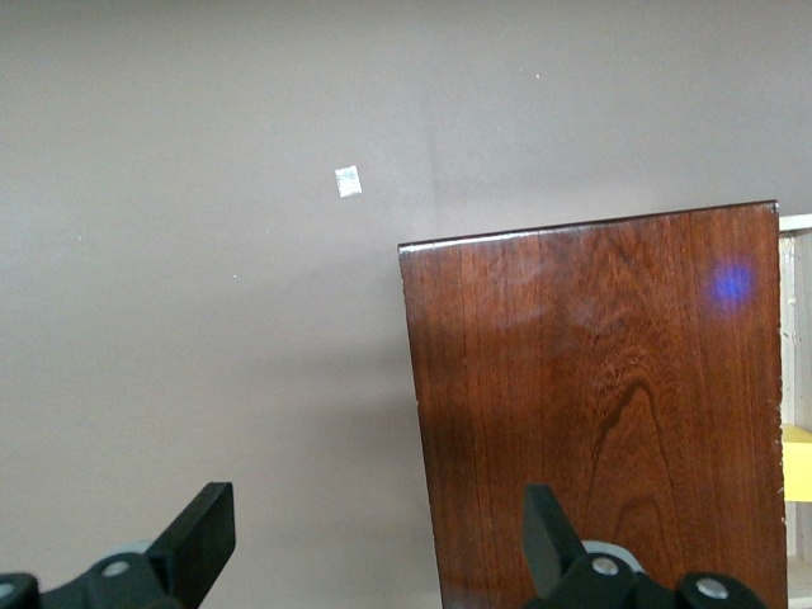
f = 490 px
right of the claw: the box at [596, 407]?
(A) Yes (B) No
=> A
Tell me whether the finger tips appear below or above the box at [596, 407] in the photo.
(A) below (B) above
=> A
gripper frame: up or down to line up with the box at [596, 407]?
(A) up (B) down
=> B
